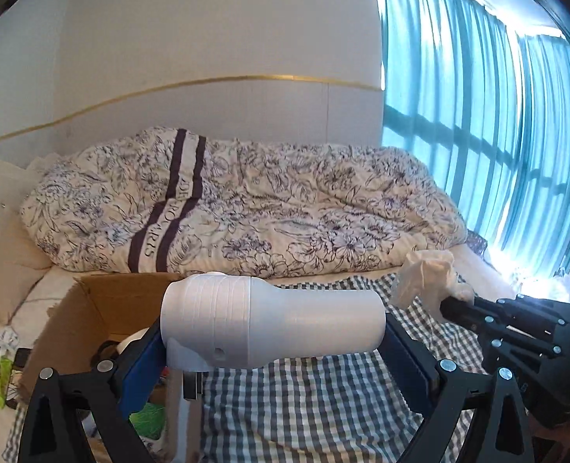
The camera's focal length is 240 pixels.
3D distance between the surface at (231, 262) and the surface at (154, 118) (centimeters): 102.5
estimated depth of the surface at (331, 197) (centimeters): 78.4
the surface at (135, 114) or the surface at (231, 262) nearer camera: surface at (231, 262)
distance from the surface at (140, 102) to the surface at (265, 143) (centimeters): 77.0
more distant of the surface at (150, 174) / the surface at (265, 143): surface at (265, 143)
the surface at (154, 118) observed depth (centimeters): 104.6
